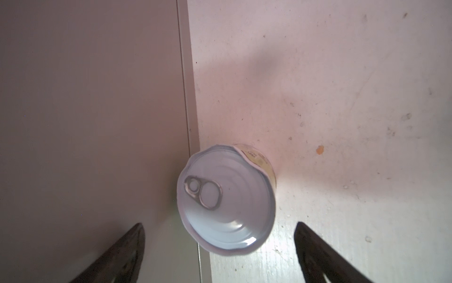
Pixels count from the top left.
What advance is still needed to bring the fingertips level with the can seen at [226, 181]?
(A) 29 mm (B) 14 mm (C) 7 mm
(A) 29 mm

